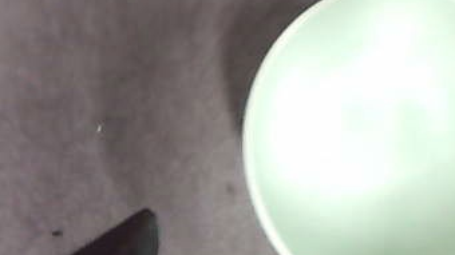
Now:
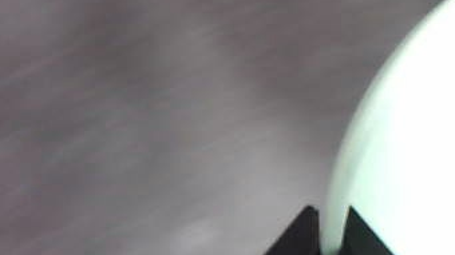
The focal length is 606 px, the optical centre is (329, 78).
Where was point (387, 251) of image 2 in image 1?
on the gripper
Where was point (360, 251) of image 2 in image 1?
on the gripper
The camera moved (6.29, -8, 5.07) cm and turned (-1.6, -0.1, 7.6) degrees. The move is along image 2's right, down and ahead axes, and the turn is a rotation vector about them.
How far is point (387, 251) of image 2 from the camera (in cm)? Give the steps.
Match in image 1: it moves with the camera, so can't triangulate
Depth by eye ~ 10.0 cm
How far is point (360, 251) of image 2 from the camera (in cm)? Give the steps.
Match in image 1: it moves with the camera, so can't triangulate
Depth by eye ~ 10.0 cm
